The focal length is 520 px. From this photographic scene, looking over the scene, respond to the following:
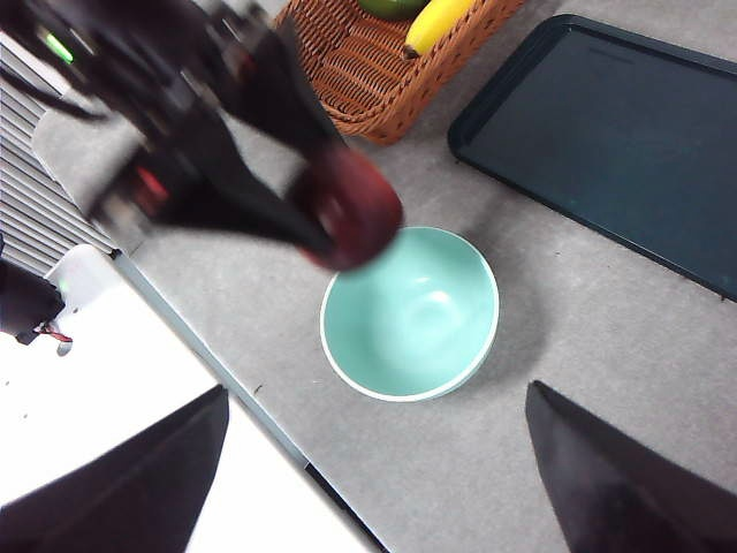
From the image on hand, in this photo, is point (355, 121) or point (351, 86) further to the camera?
point (351, 86)

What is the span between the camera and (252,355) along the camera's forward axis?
0.425 meters

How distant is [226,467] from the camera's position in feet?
1.281

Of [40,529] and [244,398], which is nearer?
[40,529]

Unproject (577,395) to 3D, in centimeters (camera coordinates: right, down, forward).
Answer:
(12.6, 7.6, 32.8)

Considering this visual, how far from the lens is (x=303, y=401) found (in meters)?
0.392

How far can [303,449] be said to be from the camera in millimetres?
376

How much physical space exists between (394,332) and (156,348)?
0.224 meters

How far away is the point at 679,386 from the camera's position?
310 millimetres

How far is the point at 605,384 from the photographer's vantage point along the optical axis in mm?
325

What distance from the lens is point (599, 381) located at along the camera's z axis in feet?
1.072

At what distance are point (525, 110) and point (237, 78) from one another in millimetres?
277

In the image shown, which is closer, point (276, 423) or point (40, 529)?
point (40, 529)

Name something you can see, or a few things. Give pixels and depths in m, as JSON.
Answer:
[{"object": "basket", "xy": [370, 70], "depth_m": 0.509}]

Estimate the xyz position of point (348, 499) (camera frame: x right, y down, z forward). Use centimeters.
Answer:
(-2.0, 15.1, 35.0)

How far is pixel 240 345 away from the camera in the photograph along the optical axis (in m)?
0.433

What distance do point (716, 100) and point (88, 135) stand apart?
65.9cm

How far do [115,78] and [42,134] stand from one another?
2.004 feet
